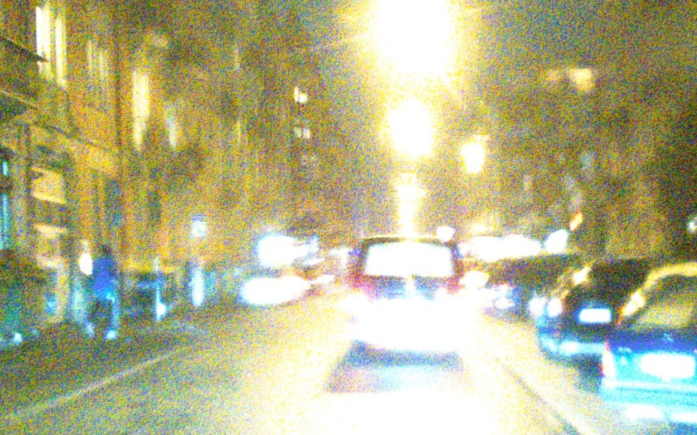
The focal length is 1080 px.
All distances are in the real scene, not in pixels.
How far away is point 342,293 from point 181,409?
567 cm

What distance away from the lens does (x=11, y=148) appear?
2273 cm

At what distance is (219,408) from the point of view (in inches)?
442

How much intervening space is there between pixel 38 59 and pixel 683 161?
1846cm

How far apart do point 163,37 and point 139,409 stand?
22.8 meters

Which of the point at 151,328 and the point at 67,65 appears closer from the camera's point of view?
the point at 151,328

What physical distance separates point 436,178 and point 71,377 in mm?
51172

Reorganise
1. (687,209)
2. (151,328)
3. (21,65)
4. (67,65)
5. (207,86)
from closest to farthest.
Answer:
(21,65) → (151,328) → (67,65) → (687,209) → (207,86)

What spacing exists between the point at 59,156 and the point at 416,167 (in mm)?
40248

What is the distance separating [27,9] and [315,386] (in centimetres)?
1360

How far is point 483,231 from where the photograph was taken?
2545 inches

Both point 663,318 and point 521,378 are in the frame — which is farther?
point 521,378

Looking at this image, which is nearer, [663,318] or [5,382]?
[663,318]

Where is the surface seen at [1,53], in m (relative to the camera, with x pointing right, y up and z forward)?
(-6.93, 3.11, 22.31)

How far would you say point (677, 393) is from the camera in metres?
8.36

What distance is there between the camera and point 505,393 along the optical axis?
1297cm

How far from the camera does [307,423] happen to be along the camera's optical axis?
1027 cm

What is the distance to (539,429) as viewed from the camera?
9671 millimetres

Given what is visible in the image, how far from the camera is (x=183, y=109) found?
127 feet

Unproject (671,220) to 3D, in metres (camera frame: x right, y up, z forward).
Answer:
(9.59, -0.07, 31.40)

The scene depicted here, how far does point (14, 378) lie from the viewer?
14168 millimetres

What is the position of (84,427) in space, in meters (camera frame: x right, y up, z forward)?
(-2.45, -1.86, 10.15)

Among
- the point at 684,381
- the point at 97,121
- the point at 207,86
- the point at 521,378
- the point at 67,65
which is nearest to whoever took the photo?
the point at 684,381
